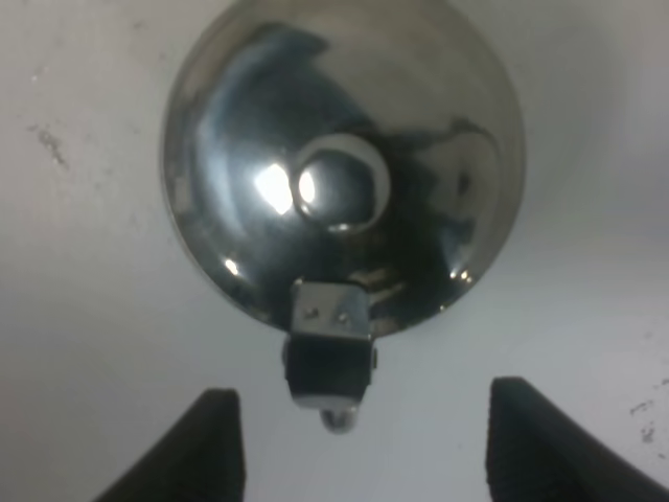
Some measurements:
est. distance point (147, 305) to point (25, 30) (cm): 10.2
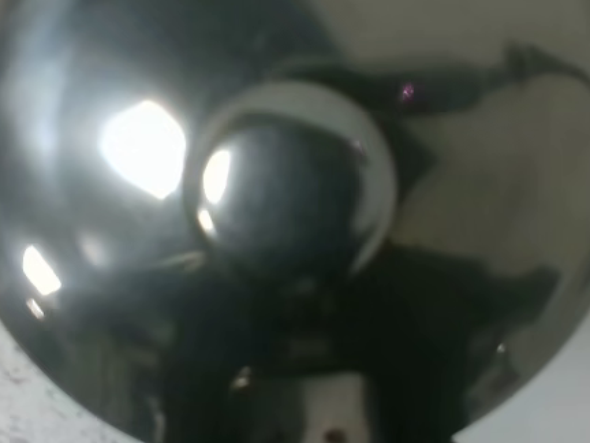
est. distance point (551, 391) to point (548, 438) (cm): 1.3
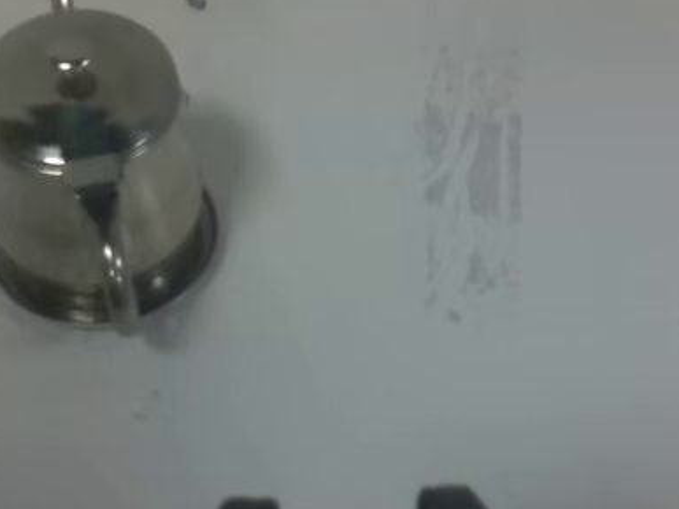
est. distance point (316, 120) to point (248, 232) (cm): 7.2
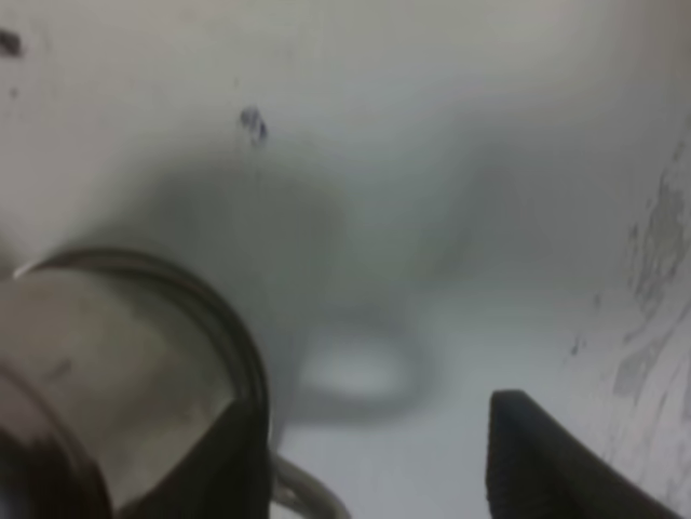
est. distance point (390, 390) to point (525, 39) (cm): 10.7
